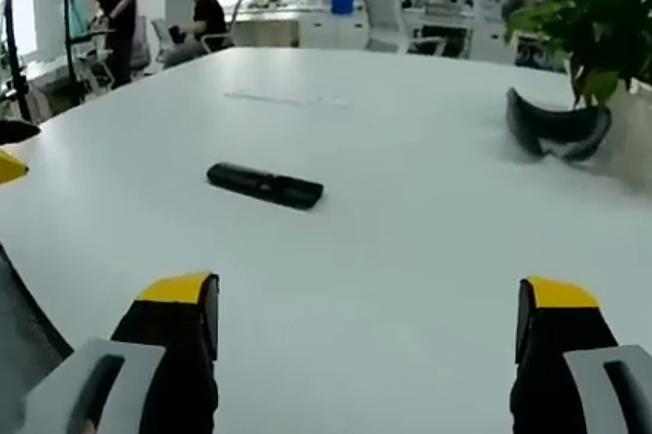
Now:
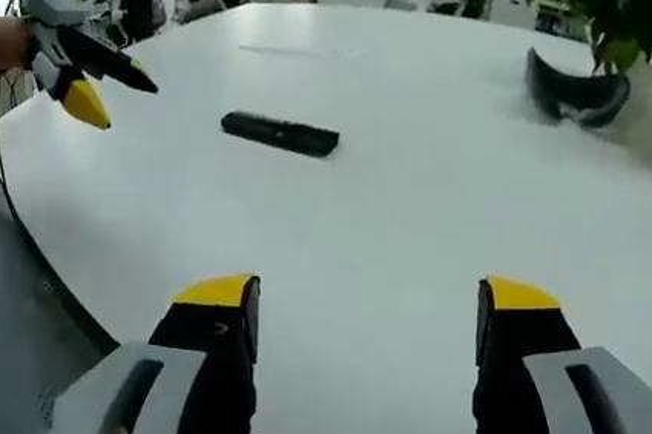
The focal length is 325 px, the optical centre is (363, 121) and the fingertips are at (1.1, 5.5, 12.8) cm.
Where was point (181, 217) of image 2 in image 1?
[167, 268]
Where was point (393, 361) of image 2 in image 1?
[385, 400]
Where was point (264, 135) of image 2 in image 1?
[249, 188]
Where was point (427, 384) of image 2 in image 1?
[420, 420]
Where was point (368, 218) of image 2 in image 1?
[355, 267]
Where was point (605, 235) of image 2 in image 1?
[593, 267]
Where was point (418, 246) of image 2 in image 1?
[405, 291]
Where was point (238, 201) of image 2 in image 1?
[224, 253]
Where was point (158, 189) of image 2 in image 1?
[143, 240]
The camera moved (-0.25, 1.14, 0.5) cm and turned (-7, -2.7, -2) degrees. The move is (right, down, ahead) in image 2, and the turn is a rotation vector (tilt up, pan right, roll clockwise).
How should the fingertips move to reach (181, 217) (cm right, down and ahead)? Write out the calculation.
Same point in image 1: (167, 268)
Lens distortion: too large to triangulate
Depth ≈ 24.6 cm
Right of the camera ≈ -16.1 cm
Down from the camera ≈ 8.4 cm
From the fingertips = (right, down, depth) − fingertips = (-16.1, 8.4, 24.6) − (1.1, 5.5, 12.8) = (-17.2, 2.9, 11.8) cm
Between the fingers? no
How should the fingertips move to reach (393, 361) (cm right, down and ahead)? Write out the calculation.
Same point in image 1: (385, 400)
Lens distortion: too large to triangulate
Depth ≈ 15.3 cm
Right of the camera ≈ 1.8 cm
Down from the camera ≈ 14.1 cm
From the fingertips = (right, down, depth) − fingertips = (1.8, 14.1, 15.3) − (1.1, 5.5, 12.8) = (0.7, 8.6, 2.5) cm
Between the fingers? no
